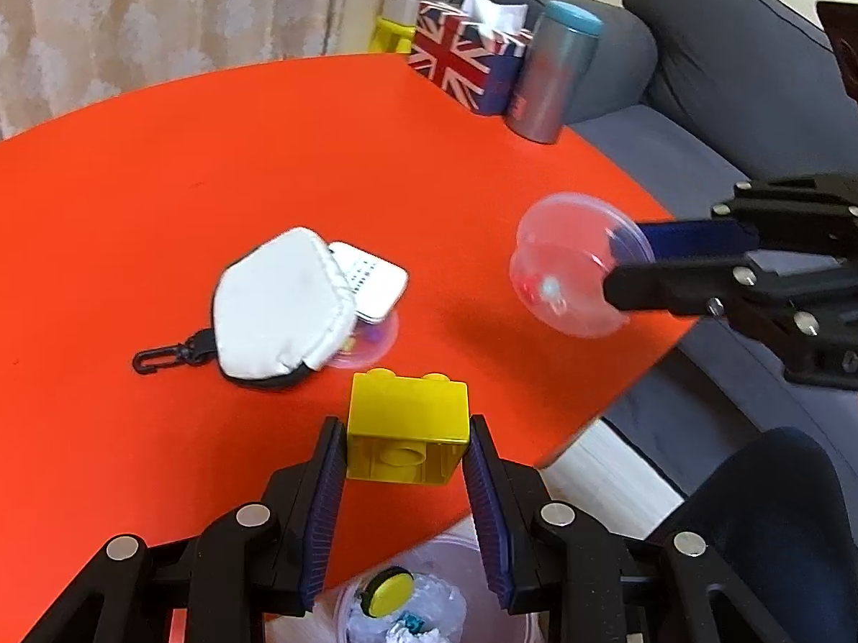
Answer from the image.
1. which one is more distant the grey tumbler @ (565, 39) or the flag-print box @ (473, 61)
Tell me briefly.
The flag-print box is further away.
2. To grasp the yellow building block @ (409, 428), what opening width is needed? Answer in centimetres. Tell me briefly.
3.2 cm or so.
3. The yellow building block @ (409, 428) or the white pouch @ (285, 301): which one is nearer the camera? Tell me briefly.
Looks like the yellow building block.
